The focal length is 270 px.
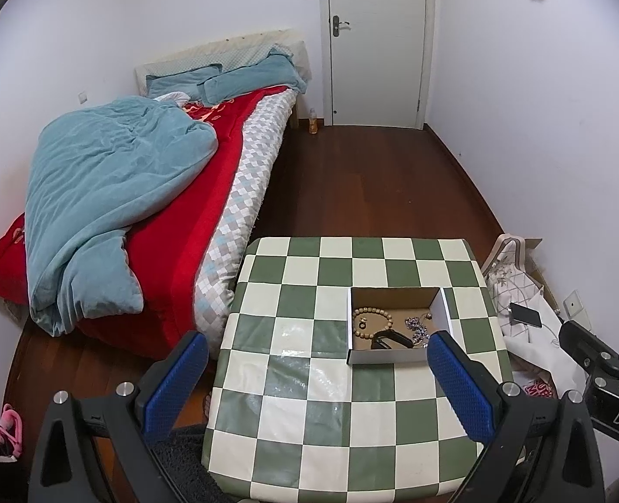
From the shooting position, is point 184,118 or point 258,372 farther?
point 184,118

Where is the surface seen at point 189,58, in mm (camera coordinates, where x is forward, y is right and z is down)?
(1662, -1030, -1645)

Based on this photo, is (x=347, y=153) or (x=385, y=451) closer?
(x=385, y=451)

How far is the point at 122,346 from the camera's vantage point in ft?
2.170

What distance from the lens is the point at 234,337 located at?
0.483 m

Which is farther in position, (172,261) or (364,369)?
(172,261)

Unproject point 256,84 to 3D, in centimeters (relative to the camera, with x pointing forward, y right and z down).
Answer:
(159.1, -37.7, -117.7)

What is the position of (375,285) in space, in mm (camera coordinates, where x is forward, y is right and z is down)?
(548, 139, 72)

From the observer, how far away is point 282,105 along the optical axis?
138.6 centimetres

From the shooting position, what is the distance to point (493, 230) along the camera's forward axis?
1.220 meters

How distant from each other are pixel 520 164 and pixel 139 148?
62.86 inches

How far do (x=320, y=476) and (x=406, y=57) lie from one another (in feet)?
8.265

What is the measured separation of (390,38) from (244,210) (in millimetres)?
1986

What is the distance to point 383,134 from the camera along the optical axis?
2.092 metres

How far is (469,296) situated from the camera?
508 millimetres

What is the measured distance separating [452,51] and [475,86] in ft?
1.478

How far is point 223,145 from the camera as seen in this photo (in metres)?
0.958

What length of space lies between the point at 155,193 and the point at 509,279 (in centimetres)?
121.9

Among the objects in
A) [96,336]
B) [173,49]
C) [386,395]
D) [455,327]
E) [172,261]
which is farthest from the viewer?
[173,49]

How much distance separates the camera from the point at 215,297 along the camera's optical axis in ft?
1.791

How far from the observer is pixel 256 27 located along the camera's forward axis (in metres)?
1.550

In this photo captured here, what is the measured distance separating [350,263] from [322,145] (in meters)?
1.599

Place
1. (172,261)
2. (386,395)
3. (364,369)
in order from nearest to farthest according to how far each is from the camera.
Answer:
1. (386,395)
2. (364,369)
3. (172,261)
